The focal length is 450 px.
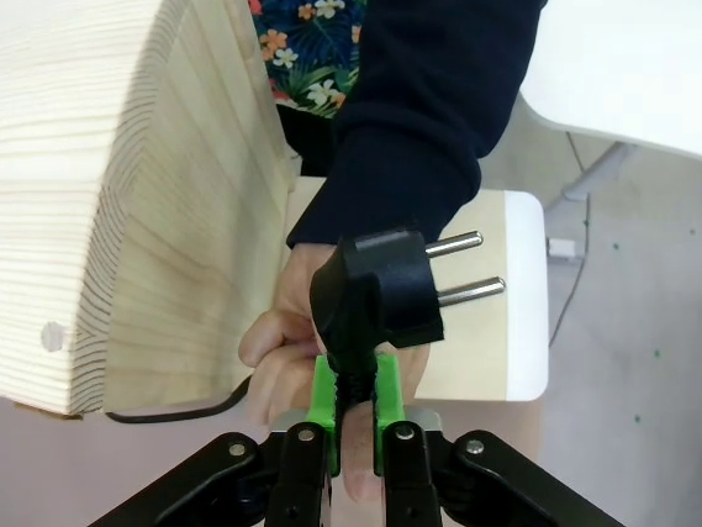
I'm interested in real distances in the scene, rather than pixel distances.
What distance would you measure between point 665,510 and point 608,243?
1020mm

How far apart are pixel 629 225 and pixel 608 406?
0.645 metres

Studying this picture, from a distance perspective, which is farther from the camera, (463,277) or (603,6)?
(603,6)

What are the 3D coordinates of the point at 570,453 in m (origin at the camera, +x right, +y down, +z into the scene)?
(0.699, 0.604, 1.215)

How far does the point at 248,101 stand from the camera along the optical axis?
0.810 feet

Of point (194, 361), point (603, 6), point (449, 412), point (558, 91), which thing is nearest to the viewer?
point (194, 361)

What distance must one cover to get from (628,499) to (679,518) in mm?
310

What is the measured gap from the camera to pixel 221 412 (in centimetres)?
41.3

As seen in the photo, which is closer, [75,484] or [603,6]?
[75,484]

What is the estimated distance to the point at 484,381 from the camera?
1.220 feet

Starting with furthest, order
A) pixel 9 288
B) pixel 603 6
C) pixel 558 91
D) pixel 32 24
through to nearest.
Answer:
pixel 603 6
pixel 558 91
pixel 32 24
pixel 9 288

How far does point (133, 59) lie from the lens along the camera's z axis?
11.7 centimetres

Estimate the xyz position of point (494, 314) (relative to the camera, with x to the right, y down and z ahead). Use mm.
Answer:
(128, 45, 386)

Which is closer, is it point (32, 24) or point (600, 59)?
point (32, 24)

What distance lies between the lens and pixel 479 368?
37.5cm

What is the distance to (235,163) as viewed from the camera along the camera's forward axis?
0.776 ft

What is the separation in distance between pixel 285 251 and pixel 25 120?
0.308 m

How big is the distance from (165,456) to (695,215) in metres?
1.916

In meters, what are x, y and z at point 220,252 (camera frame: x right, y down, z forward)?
(-0.068, -0.006, 0.227)

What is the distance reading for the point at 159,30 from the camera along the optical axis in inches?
4.93

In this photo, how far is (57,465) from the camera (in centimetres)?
39.5

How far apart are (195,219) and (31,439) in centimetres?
44.1

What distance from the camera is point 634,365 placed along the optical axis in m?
1.275
